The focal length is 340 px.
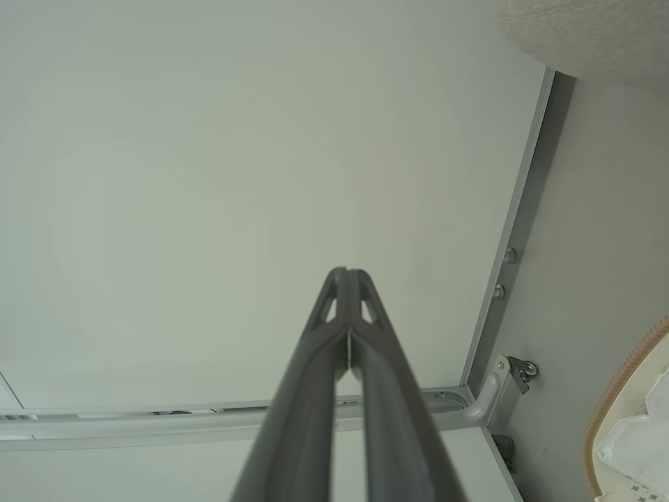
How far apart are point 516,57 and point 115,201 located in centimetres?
74.5

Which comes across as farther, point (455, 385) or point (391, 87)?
point (455, 385)

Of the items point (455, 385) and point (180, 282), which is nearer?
point (180, 282)

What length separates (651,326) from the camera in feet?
1.56

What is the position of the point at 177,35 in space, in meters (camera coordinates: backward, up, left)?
(-0.518, 0.333, 0.243)

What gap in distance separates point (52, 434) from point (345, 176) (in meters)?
0.87

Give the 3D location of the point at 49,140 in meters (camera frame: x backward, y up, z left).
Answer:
(-0.555, 0.185, 0.476)

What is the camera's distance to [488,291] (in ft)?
2.61

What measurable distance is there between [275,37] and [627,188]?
0.60 metres

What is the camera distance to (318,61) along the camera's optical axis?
551 millimetres

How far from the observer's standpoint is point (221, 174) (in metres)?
0.62

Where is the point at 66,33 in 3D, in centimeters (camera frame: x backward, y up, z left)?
(-49.6, 33.1, 40.6)

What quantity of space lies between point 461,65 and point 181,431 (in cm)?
94.1

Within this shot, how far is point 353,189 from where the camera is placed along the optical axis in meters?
0.66

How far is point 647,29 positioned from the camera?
0.17m

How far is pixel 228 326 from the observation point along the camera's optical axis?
0.78 meters

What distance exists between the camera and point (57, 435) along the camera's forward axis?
744mm

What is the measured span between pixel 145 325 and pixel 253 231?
0.33m

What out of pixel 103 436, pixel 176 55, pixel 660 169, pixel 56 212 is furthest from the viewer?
pixel 103 436

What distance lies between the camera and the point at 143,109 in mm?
557

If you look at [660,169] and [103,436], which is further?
[103,436]

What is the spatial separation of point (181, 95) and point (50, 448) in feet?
2.62

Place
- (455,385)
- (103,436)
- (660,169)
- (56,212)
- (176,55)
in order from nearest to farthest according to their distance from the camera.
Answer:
1. (660,169)
2. (176,55)
3. (56,212)
4. (103,436)
5. (455,385)
